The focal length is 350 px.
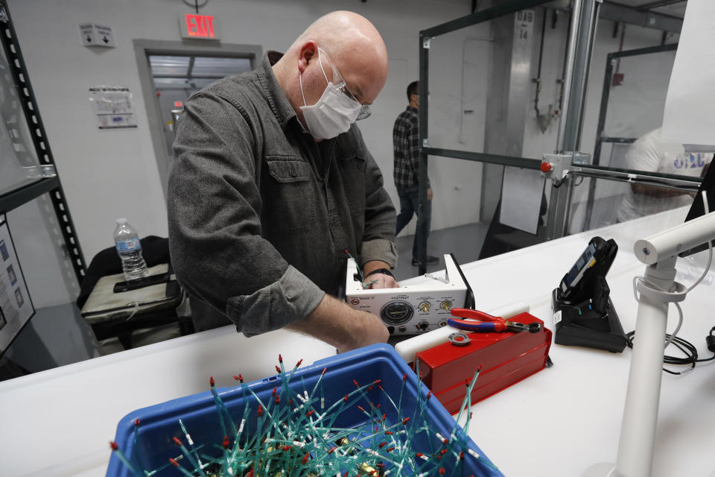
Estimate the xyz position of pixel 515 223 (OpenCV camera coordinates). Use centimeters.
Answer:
(86, -8, 194)

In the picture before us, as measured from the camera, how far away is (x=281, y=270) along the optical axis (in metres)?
0.61

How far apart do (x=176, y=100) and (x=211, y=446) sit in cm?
425

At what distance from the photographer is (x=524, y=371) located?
2.05 feet

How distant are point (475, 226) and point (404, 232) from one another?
0.85 m

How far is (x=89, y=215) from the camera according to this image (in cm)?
254

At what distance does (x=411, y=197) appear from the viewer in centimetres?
329

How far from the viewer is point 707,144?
85 centimetres

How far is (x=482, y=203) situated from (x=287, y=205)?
11.7 feet

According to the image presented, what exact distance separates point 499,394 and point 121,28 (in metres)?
2.97

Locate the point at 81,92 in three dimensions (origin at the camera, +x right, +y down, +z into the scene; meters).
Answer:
(-1.81, -0.95, 2.31)

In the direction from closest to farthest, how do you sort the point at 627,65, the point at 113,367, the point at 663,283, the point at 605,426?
the point at 663,283
the point at 605,426
the point at 113,367
the point at 627,65

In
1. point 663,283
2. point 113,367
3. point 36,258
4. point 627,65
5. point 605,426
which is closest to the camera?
point 663,283

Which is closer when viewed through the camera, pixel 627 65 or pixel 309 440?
pixel 309 440

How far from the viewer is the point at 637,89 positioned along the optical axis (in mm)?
3068

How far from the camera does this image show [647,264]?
410 mm

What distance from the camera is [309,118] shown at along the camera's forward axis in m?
0.85

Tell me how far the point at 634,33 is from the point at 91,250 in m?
5.76

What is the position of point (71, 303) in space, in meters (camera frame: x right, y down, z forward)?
(-2.00, 0.45, 2.47)

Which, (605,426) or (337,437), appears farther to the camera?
(605,426)

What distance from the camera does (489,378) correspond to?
575mm

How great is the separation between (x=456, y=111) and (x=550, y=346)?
9.43 feet

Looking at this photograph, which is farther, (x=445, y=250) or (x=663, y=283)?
(x=445, y=250)
